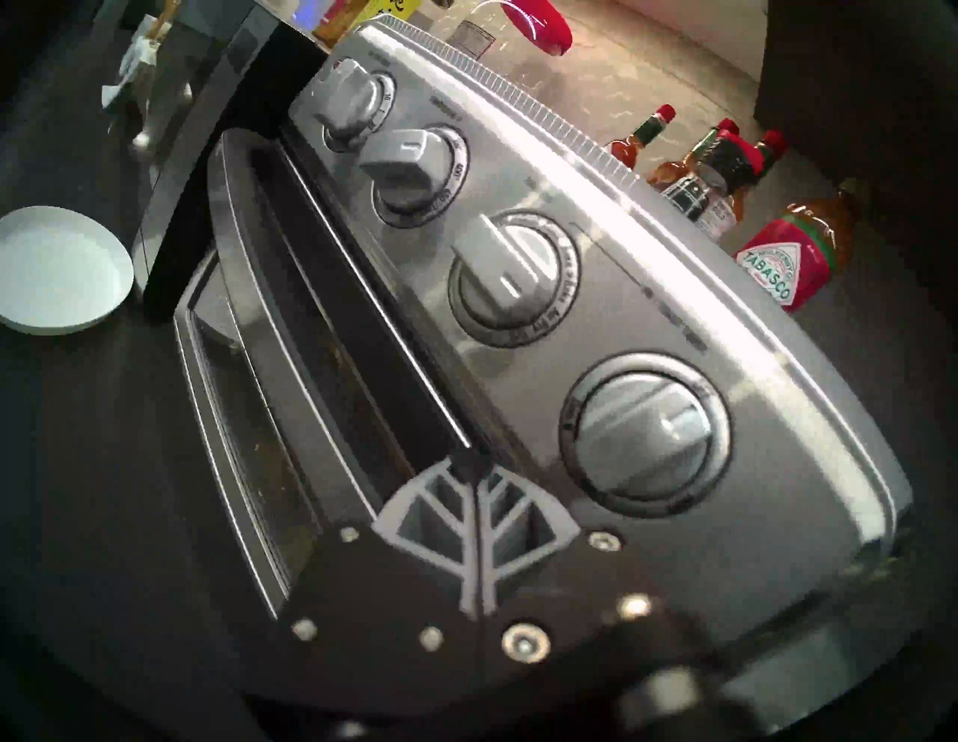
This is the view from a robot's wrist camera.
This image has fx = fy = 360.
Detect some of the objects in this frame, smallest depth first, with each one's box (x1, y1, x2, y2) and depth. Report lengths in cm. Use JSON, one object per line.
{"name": "tabasco sauce bottle", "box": [734, 179, 867, 313], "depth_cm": 23.0}
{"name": "red plastic object", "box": [719, 130, 764, 175], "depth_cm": 23.3}
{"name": "tabasco sauce bottle", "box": [697, 130, 788, 242], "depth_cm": 26.8}
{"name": "tabasco sauce bottle", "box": [645, 118, 739, 191], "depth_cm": 29.5}
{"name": "tabasco sauce bottle", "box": [605, 104, 675, 169], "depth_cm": 32.9}
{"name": "red plastic object", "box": [500, 0, 573, 56], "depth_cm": 40.6}
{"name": "yellow package", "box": [350, 0, 421, 28], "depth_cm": 41.6}

